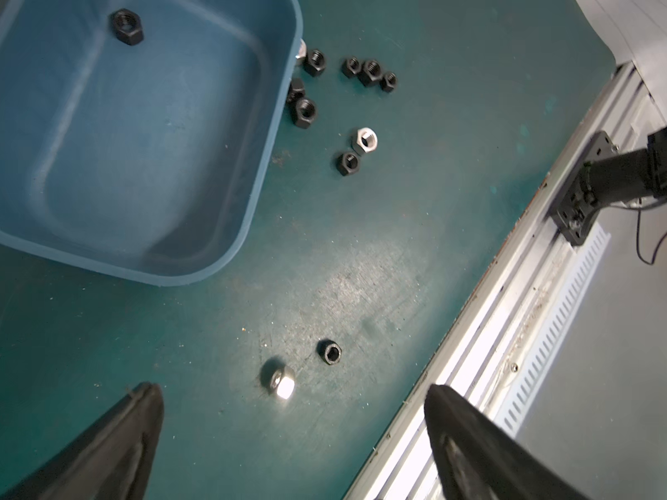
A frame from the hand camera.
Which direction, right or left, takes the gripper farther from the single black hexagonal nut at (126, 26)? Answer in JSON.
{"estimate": "right"}
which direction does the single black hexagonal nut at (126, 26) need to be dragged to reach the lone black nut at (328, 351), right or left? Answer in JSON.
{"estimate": "right"}
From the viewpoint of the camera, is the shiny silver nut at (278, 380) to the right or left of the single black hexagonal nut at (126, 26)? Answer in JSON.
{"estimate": "right"}
